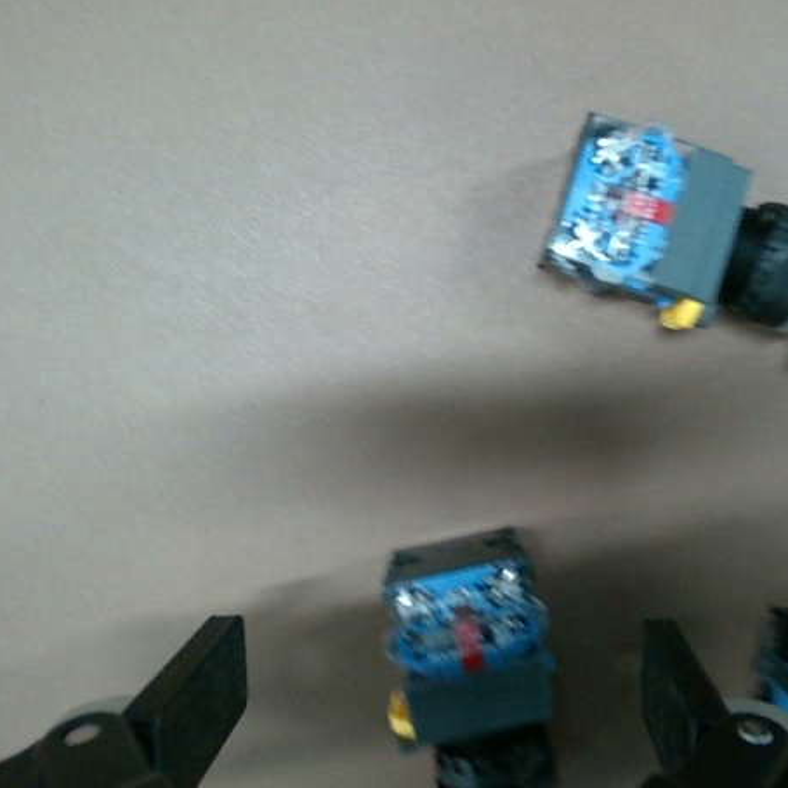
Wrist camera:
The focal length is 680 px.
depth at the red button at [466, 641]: 15 cm.
